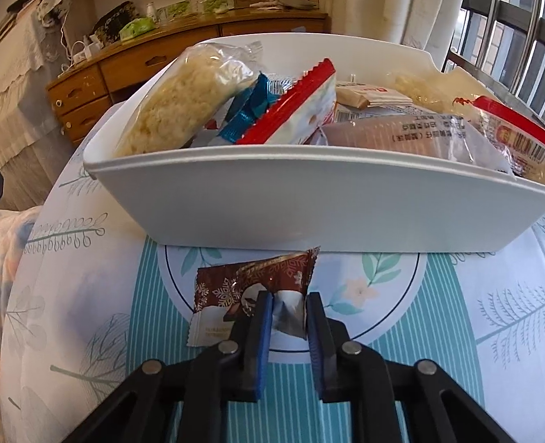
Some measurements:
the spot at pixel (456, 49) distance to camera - 38.1 centimetres
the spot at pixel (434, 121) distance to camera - 9.8 centimetres
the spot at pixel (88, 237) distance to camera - 18.6 centimetres
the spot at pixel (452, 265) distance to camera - 14.8 centimetres
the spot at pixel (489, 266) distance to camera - 14.2 centimetres
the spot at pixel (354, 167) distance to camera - 9.3 centimetres
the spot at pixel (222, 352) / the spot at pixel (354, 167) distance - 8.3 centimetres
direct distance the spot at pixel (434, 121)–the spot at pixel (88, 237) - 27.2 centimetres
